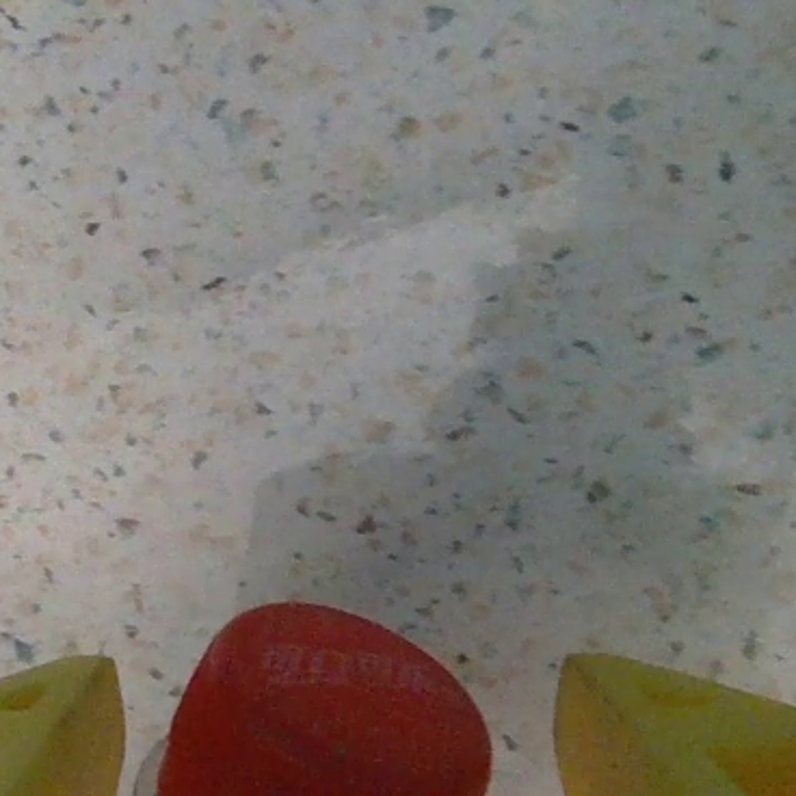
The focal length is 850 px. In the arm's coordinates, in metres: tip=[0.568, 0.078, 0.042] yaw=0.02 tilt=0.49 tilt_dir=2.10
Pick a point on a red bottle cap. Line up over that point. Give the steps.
Red bottle cap: at (323, 740)
Going straight down, the gripper lands at: (338, 695)
Offset right in the image ≈ 0.000 m
Offset up in the image ≈ -0.003 m
Image right, in the arm's axes = (cos(yaw), sin(yaw)) = (cos(0.02), sin(0.02)) = (1.000, 0.020)
Image up, in the arm's axes = (-sin(yaw), cos(yaw)) = (-0.020, 1.000)
Move = offset right × image right + offset up × image up = 0.000 × (1.000, 0.020) + (-0.003) × (-0.020, 1.000) = (0.000, -0.003) m
Target = tip + move = (0.568, 0.078) + (0.000, -0.003) = (0.568, 0.075) m
Distance to move = √(0.000² + (-0.003)²) = 0.003 m
Lined up already (within 0.02 m)? 0.003 < 0.02, so yes
